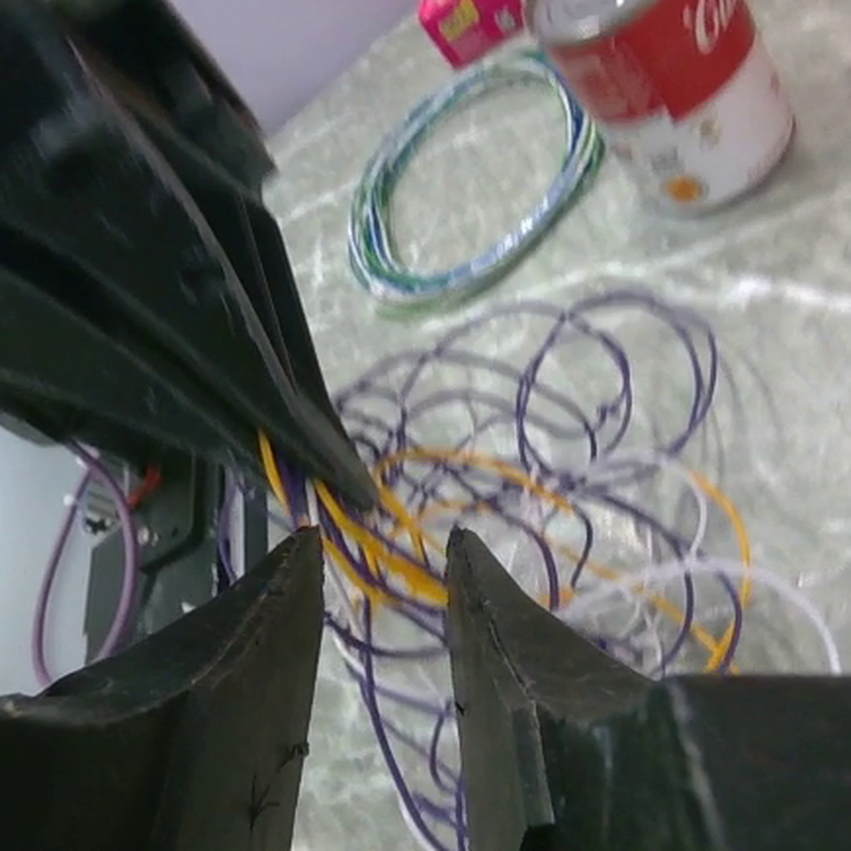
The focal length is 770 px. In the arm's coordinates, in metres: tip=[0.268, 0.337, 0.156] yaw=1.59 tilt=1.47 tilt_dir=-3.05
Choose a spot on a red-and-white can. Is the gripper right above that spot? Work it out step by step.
Red-and-white can: at (666, 63)
Where the gripper would land: (676, 702)
Offset right in the picture ≈ 0.065 m
Offset up in the picture ≈ 0.187 m
Picture right, in the arm's axes = (cos(yaw), sin(yaw)) = (cos(1.59), sin(1.59)) = (-0.019, 1.000)
Picture up, in the arm's axes = (-sin(yaw), cos(yaw)) = (-1.000, -0.019)
Move = offset right · picture right + offset up · picture up = 0.065 · (-0.019, 1.000) + 0.187 · (-1.000, -0.019) = (-0.188, 0.061) m
New position = tip + move = (0.268, 0.337) + (-0.188, 0.061) = (0.080, 0.398) m
Distance to move = √((-0.188)² + 0.061²) = 0.198 m
Lined up (within 0.02 m)? 0.198 ≥ 0.02, so no
